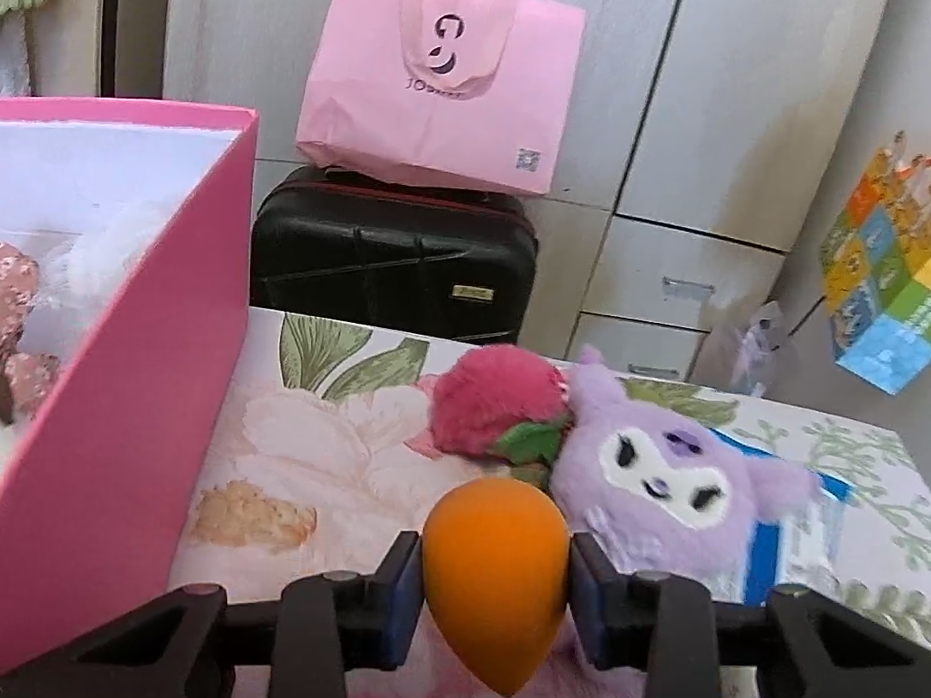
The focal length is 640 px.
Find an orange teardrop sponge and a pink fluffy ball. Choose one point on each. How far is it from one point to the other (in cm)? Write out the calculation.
Orange teardrop sponge: pixel (494, 540), depth ≈ 13.4 cm
Pink fluffy ball: pixel (494, 390), depth ≈ 23.5 cm
Difference in the image plane ≈ 3.3 cm
Depth difference = 23.5 - 13.4 = 10.1 cm
Distance = √(difference in the image plane² + depth difference²) = √(3.3² + 10.1²) = 10.6 cm
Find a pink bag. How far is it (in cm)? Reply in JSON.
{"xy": [438, 80], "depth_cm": 68.4}
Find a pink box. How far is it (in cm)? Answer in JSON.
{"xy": [76, 540], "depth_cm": 10.9}
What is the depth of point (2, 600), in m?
0.077
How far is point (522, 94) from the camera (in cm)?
69.6
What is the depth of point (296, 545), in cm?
21.3
